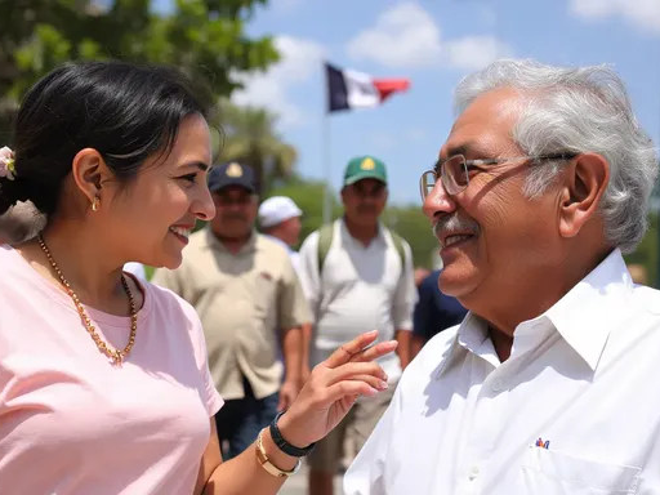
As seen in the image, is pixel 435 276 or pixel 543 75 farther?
pixel 435 276

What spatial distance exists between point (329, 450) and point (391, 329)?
3.03 feet

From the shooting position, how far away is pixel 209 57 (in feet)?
63.4

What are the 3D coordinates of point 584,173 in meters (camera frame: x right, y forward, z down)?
(0.55, 2.01, -0.16)

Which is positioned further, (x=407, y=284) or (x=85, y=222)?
(x=407, y=284)

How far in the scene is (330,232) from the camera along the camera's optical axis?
6.40m

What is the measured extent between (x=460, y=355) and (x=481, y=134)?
0.52 metres

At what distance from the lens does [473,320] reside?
7.25 ft

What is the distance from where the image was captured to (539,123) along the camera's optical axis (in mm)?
2014

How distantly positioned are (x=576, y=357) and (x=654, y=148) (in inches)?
22.2

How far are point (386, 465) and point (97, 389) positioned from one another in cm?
68

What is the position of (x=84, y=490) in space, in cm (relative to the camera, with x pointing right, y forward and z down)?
(-54, 204, 54)

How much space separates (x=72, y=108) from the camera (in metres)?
2.17

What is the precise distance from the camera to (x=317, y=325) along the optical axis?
6.32 metres

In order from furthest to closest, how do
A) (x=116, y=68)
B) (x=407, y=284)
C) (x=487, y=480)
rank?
(x=407, y=284), (x=116, y=68), (x=487, y=480)

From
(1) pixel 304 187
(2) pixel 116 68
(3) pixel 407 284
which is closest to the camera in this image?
(2) pixel 116 68

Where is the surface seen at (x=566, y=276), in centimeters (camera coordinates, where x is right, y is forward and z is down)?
(53, 208, 7)

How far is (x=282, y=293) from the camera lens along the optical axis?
5.83 m

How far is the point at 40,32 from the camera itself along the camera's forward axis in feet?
58.8

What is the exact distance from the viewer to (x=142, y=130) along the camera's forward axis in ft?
7.17

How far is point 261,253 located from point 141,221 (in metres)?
3.59

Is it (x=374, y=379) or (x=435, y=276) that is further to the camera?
(x=435, y=276)

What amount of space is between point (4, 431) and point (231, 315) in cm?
353
